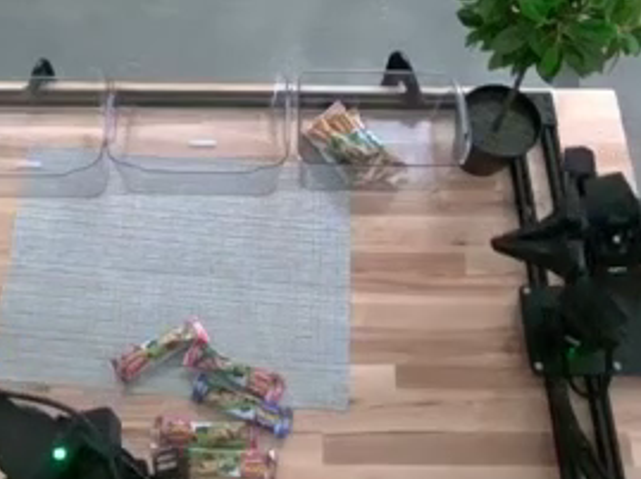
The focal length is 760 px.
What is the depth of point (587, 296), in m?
0.667
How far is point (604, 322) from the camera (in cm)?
66.2
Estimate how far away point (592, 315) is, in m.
0.660
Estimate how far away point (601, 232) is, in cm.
66.6
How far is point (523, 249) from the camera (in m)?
0.734
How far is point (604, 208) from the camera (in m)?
0.651
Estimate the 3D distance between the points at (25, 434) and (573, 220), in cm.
54.1
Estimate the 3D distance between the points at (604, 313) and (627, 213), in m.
0.089
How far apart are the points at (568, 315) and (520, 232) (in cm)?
25.2
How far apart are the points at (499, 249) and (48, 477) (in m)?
0.476
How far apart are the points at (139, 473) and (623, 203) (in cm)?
55.0
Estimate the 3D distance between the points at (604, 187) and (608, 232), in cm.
4.2
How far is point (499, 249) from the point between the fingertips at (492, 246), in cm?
1.0
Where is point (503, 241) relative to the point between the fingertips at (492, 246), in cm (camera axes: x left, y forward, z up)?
-0.8, -1.0, 0.5
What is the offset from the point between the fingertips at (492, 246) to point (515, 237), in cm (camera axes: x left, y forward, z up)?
-1.8, -1.4, 1.0
